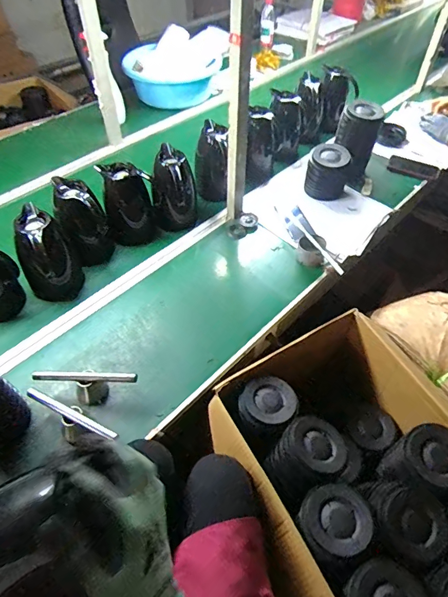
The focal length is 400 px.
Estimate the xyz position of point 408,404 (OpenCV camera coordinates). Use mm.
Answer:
(423, 242, 928)

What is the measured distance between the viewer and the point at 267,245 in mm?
1143

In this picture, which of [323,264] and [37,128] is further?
[37,128]

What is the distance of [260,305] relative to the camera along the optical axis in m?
1.000

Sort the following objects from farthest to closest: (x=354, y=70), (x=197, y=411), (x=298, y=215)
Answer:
(x=354, y=70), (x=298, y=215), (x=197, y=411)

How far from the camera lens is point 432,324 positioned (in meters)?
1.069

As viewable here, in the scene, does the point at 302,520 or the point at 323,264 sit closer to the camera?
the point at 302,520

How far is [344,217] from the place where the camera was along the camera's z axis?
121.9 centimetres

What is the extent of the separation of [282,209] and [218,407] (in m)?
0.658

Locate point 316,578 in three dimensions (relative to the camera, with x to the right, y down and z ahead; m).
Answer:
(0.152, 0.460, 0.664)

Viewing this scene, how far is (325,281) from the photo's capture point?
42.10 inches

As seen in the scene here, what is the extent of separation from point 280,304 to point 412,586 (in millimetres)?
589

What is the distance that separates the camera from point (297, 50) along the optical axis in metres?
2.174

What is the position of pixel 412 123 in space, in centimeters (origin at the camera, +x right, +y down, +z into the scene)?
(74.0, -68.7, 158.4)

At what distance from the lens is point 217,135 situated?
119.0 centimetres

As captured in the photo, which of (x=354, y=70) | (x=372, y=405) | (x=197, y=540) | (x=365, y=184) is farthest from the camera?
(x=354, y=70)

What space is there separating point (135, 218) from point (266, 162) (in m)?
0.493

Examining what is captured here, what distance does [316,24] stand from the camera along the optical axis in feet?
6.599

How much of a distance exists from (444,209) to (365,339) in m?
1.001

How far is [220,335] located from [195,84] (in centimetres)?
122.3

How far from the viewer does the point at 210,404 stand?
0.821 metres

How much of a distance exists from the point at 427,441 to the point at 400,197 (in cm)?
79.9
